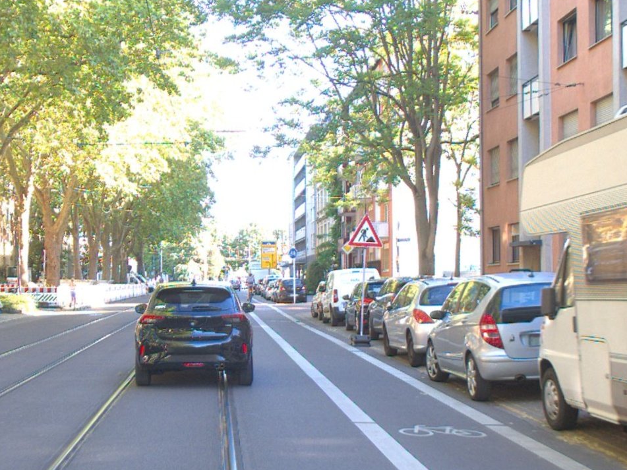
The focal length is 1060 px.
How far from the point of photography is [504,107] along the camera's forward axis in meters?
40.4

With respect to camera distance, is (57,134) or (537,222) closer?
(537,222)

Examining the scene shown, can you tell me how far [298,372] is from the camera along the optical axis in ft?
56.7

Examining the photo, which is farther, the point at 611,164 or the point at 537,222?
the point at 537,222

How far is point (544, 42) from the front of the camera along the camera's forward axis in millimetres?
34774

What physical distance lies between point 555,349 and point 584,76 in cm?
2173

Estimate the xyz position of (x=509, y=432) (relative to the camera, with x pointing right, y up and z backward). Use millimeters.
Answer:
(2005, -1929, -11001)

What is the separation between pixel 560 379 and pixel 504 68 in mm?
29832

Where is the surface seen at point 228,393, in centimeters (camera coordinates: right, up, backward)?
(-115, -205, -1437)

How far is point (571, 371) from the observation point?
36.3 feet

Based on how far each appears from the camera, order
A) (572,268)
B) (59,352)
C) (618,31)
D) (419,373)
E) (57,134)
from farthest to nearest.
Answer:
(57,134), (618,31), (59,352), (419,373), (572,268)

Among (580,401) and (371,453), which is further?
(580,401)

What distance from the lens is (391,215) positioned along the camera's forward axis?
64.4 metres

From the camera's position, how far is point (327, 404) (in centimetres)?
1300

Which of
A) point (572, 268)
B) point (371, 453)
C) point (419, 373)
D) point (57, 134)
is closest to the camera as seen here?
point (371, 453)

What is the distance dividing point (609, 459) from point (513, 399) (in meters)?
4.44

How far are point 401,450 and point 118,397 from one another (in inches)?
211

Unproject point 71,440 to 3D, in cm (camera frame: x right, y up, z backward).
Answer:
(-229, -185, -990)

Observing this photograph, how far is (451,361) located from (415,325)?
3.55m

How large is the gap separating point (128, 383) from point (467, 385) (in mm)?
4989

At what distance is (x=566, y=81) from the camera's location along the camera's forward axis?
3338 cm

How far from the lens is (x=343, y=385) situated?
50.4ft

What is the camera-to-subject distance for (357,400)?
13.5 m
